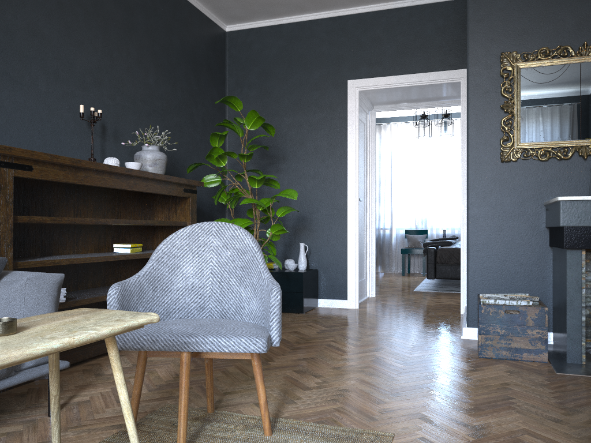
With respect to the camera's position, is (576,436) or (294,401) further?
(294,401)

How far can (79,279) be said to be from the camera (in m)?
3.44

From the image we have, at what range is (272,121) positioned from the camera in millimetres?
5403

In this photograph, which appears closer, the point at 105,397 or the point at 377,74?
the point at 105,397

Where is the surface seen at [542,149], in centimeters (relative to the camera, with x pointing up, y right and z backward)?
(55, 169, -350)

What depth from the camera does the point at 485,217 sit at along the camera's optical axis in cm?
365

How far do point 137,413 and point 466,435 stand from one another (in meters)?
1.25

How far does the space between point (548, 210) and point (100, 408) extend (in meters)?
2.94

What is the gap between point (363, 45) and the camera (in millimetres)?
5090

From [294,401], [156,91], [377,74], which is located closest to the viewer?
[294,401]

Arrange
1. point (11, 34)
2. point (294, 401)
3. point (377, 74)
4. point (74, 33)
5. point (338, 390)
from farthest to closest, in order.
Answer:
1. point (377, 74)
2. point (74, 33)
3. point (11, 34)
4. point (338, 390)
5. point (294, 401)

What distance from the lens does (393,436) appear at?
1.92 metres

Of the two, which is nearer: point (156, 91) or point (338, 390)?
point (338, 390)

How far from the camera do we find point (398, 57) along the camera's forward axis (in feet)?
16.3

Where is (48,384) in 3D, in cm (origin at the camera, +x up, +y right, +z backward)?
(-64, -102, -212)

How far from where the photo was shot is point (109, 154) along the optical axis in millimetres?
3790

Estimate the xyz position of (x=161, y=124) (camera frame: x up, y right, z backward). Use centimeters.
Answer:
(91, -116, -442)

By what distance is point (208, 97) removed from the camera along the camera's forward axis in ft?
17.1

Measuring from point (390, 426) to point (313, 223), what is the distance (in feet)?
11.0

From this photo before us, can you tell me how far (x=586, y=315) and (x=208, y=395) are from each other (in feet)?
8.60

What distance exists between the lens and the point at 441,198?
923 centimetres

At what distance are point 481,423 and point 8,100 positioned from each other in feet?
9.82

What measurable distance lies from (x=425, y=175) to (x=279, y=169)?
466 cm
